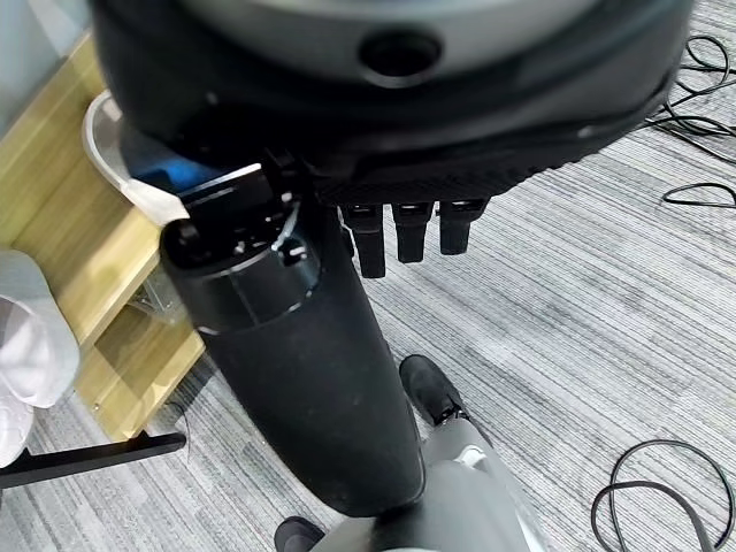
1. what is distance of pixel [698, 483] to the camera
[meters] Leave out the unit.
0.470
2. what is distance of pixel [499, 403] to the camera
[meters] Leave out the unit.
0.557
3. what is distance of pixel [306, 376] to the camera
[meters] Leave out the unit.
0.071
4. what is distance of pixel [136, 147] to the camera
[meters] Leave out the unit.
0.060
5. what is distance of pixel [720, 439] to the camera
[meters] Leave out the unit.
0.479
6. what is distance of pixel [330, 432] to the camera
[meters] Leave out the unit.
0.079
